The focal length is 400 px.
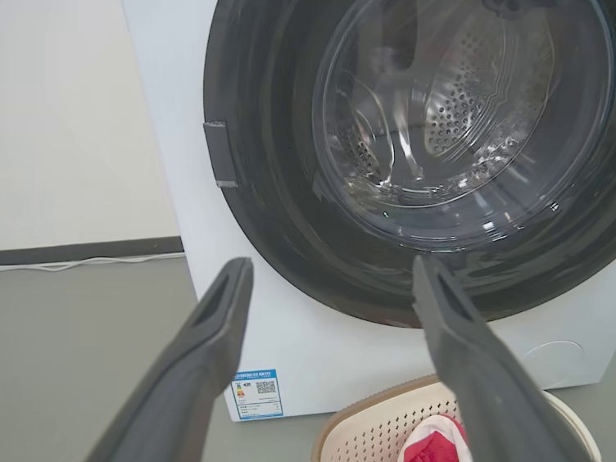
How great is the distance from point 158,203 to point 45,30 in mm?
451

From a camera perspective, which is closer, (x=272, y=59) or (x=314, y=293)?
(x=272, y=59)

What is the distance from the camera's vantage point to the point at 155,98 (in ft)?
1.260

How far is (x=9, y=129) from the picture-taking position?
0.960 metres

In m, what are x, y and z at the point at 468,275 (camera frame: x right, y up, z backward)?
(0.193, -0.053, -0.470)

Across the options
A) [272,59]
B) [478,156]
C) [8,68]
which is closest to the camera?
[272,59]

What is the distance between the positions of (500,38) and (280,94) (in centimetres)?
24.0

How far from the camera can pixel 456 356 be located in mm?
72

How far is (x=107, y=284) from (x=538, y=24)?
1.053 m

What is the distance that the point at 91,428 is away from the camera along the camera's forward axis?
69.1cm

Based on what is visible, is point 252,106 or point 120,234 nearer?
point 252,106

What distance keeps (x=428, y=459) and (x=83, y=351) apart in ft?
2.327

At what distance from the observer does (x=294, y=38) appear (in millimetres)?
352

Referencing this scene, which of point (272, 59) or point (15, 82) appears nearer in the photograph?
point (272, 59)

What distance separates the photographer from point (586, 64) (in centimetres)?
37.4

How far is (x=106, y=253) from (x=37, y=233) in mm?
191

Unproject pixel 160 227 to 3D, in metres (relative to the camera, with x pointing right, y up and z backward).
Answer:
(-0.396, 0.012, -1.114)

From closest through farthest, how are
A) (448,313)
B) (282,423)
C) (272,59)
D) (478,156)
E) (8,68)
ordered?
(448,313), (272,59), (478,156), (282,423), (8,68)

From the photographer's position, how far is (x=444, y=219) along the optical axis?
475mm

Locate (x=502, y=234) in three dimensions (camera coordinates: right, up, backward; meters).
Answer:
(0.231, -0.004, -0.461)

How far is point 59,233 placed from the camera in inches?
44.97

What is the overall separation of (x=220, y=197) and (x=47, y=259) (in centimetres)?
98.3

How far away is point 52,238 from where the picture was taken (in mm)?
1152
